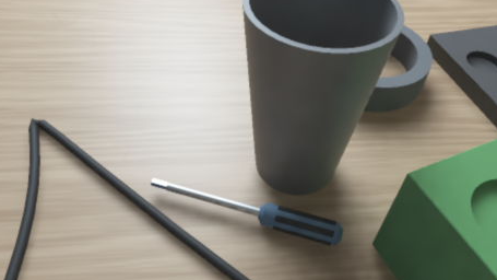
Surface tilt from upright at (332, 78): 6 deg
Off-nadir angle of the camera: 43 deg
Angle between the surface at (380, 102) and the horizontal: 90 deg
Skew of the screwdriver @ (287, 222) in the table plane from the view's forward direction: 74 deg
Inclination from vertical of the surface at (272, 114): 6 deg
